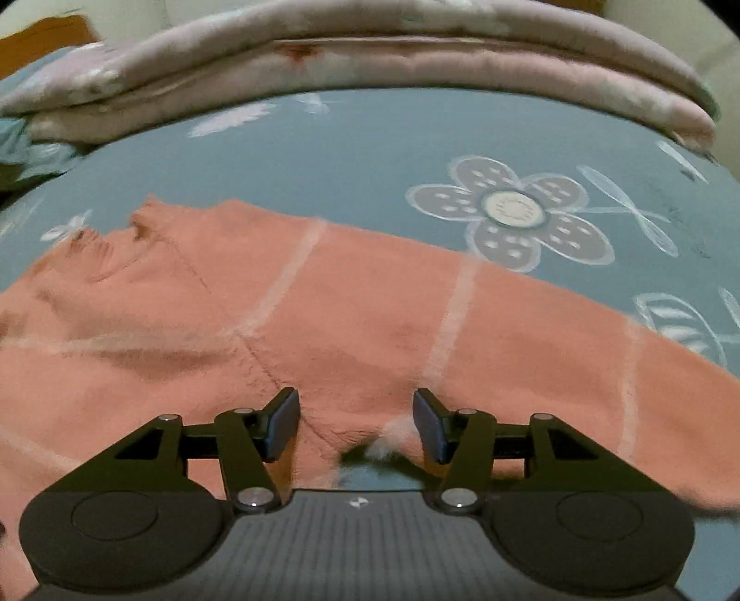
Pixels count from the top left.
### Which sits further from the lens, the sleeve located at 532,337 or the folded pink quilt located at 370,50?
folded pink quilt

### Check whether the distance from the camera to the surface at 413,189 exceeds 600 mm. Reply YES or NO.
NO.

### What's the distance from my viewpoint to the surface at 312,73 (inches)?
18.6

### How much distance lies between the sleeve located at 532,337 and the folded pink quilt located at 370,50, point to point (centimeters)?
53.3

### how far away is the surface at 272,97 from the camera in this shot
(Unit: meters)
0.501

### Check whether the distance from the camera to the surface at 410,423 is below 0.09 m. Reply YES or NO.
NO.

